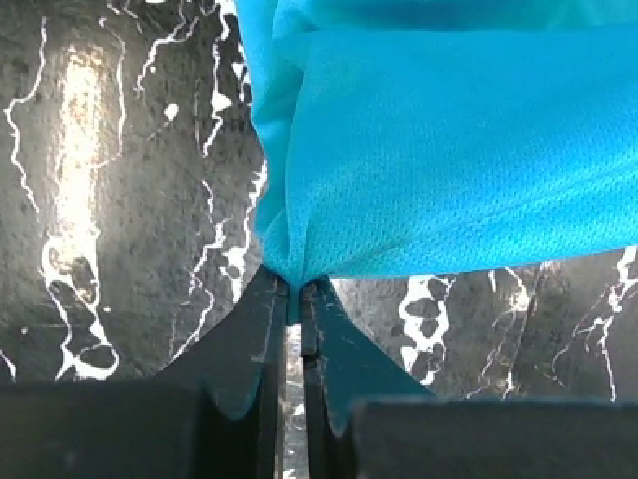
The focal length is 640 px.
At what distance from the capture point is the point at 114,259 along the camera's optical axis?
11.11 inches

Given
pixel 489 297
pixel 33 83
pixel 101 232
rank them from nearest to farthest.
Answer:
pixel 33 83 < pixel 101 232 < pixel 489 297

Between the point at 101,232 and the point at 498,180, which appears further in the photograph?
the point at 101,232

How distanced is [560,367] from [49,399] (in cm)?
32.5

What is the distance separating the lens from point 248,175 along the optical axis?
0.28 meters

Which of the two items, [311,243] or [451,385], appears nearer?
[451,385]

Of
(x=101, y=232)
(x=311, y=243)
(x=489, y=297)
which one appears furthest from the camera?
(x=489, y=297)

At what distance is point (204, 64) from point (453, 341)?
17.5cm

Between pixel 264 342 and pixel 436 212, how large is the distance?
0.193 ft

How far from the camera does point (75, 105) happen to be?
0.847 ft

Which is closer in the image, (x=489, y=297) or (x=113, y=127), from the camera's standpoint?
(x=113, y=127)

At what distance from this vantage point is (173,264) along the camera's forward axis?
286 millimetres

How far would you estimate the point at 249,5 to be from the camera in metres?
0.23

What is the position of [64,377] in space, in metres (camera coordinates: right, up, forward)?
(-0.120, -0.064, 0.298)

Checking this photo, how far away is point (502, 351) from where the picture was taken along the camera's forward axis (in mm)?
318

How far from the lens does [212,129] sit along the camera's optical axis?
26.8 cm

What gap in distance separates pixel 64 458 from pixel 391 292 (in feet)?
0.88

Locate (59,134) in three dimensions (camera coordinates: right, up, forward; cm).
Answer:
(-10.9, 4.4, 26.1)

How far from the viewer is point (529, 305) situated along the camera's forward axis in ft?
1.02

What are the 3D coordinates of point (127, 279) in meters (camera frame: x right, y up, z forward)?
(-0.086, -0.018, 0.286)

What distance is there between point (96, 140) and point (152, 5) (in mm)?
61

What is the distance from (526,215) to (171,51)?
171 mm

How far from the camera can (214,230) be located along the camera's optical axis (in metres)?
0.28
